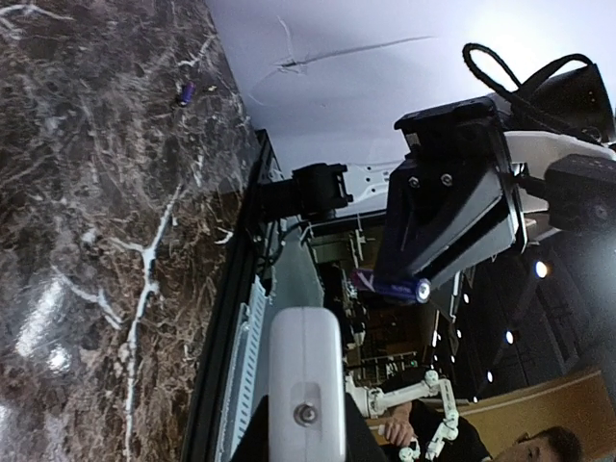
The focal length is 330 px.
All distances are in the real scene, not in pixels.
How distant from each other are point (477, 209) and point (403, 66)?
1.823 feet

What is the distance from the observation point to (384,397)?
36.79 inches

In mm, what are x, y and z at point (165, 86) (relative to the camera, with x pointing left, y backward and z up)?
(146, -313, 158)

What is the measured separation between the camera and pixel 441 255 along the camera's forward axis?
150 millimetres

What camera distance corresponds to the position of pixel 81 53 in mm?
190

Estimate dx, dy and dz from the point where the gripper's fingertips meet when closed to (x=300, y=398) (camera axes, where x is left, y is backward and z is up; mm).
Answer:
(2, 29, 19)

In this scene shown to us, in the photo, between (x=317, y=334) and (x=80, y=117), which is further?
(x=80, y=117)

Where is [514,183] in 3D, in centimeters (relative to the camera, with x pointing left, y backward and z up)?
(-11.9, -15.5, 2.7)

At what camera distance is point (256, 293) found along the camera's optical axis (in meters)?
0.48

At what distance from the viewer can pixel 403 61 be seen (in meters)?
0.57

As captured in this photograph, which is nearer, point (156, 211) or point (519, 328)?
point (156, 211)

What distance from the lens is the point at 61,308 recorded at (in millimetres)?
158

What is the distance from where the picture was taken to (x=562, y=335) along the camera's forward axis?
108.88 inches

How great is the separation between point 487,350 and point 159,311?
498.7cm

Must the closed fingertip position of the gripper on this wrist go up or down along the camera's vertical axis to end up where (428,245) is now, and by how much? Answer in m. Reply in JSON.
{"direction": "up", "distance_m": 0.048}

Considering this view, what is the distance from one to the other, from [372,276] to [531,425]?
117.96 inches

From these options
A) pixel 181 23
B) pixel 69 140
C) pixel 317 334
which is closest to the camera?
pixel 317 334

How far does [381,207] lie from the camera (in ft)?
2.58

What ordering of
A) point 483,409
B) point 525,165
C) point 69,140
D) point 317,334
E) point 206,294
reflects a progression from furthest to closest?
point 483,409 > point 206,294 > point 69,140 > point 525,165 > point 317,334

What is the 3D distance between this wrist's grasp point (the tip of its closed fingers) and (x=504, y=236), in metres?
0.13

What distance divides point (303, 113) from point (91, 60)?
0.50 m

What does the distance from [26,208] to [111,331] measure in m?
0.10

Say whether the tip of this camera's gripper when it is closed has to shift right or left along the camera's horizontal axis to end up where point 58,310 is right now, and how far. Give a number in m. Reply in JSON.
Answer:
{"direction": "left", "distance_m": 0.146}

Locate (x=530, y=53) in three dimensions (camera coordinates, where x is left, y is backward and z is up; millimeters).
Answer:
(-496, -516, 384)

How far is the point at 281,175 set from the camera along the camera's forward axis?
2.454ft

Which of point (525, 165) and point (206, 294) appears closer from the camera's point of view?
point (525, 165)

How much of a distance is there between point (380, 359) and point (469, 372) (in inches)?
61.47
